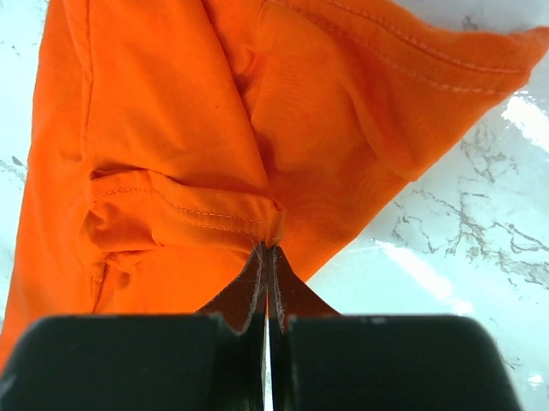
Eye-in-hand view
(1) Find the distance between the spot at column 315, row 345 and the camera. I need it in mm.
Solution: ~32 millimetres
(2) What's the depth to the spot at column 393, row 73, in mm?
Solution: ~119 millimetres
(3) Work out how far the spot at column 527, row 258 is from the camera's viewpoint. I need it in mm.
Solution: ~131 millimetres
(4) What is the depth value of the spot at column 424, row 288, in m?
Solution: ~0.155 metres
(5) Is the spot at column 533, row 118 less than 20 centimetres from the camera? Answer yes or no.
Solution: yes
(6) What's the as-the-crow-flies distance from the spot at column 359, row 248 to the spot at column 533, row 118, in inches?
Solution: ~3.4 inches
